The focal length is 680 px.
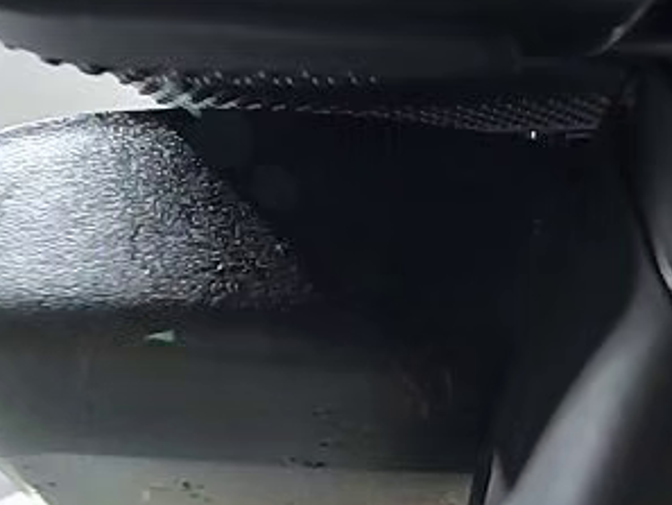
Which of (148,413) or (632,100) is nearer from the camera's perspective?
(632,100)

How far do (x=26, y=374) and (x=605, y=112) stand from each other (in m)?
0.07

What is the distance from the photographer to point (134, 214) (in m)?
0.08

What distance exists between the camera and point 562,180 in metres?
0.07

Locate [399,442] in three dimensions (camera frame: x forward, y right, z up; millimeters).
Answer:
(79, 7, -22)

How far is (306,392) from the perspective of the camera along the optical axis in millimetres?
76

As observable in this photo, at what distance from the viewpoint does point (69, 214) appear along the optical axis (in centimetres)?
8.4

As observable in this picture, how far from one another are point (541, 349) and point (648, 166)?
0.02 m

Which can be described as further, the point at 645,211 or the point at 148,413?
the point at 148,413

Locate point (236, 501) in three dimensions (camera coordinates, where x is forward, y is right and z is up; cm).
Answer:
(9.5, -1.3, -3.4)

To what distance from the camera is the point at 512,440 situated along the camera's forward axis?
0.224 ft

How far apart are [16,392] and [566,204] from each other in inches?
2.50

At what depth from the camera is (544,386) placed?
62mm

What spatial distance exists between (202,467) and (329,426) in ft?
0.06

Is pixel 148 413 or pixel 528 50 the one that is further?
pixel 148 413

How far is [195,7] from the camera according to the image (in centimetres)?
5.9

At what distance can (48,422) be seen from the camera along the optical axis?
8.4 cm

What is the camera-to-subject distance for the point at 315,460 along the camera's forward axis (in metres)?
0.09

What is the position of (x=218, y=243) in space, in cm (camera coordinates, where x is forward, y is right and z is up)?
(7.8, -1.3, 0.1)

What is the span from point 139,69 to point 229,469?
48 mm

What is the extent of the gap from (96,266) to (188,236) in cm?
1.1
